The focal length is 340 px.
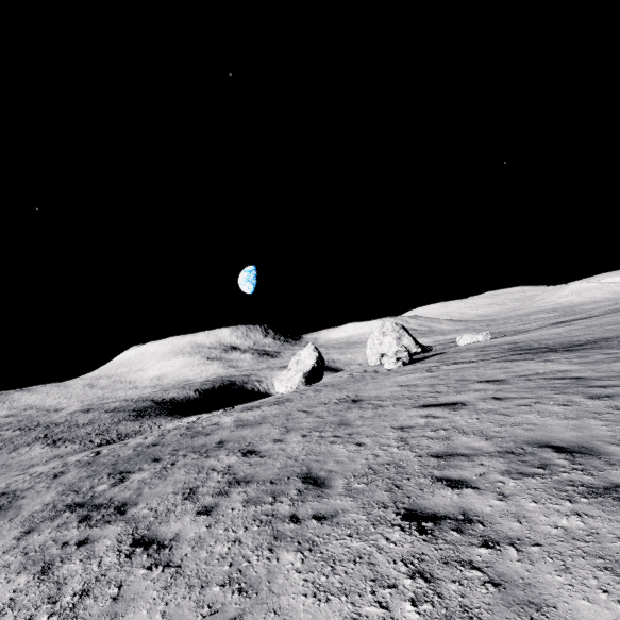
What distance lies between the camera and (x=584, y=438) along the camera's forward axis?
5631mm

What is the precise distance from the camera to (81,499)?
8111mm

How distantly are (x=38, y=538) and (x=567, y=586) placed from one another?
8200 mm

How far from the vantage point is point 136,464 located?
422 inches

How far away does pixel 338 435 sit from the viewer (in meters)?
8.90

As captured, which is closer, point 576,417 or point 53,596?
point 53,596

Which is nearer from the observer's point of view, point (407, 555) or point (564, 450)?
point (407, 555)

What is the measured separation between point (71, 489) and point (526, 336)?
2988 centimetres

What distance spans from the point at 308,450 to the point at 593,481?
211 inches

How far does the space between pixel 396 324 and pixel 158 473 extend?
39112mm

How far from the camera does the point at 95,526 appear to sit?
242 inches

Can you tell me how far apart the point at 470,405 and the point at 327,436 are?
3.86m

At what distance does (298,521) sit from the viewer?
4763 mm

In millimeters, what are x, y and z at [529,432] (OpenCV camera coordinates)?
(4019, 2282, 6376)

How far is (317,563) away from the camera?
3.83 meters

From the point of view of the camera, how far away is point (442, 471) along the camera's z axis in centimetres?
551

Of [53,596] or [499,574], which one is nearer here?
[499,574]

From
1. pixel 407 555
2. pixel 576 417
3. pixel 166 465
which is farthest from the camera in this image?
pixel 166 465

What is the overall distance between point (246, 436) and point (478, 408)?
721 cm

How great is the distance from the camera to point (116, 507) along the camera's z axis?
694 centimetres

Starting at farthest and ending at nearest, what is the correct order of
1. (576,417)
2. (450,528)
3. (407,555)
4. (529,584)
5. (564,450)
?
(576,417) > (564,450) > (450,528) > (407,555) > (529,584)

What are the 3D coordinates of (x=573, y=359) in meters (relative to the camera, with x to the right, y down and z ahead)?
(9.28, 1.82, 12.29)

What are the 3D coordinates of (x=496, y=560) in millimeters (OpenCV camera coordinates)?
(1809, 2464, 3361)
